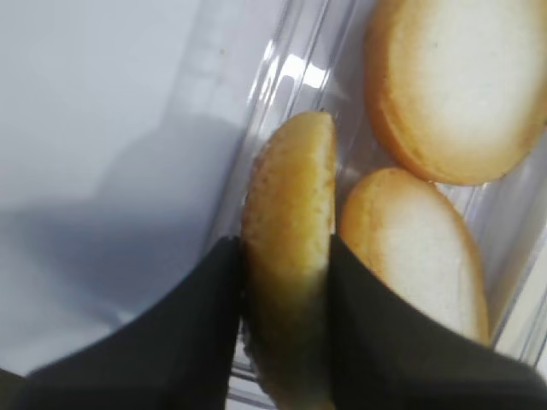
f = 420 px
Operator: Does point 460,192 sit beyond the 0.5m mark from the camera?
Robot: No
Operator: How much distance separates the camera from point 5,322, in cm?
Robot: 19.5
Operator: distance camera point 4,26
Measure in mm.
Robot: 185
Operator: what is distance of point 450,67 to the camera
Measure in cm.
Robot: 15.6
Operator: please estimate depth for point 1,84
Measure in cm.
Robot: 18.7
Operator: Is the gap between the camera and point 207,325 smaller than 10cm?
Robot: Yes
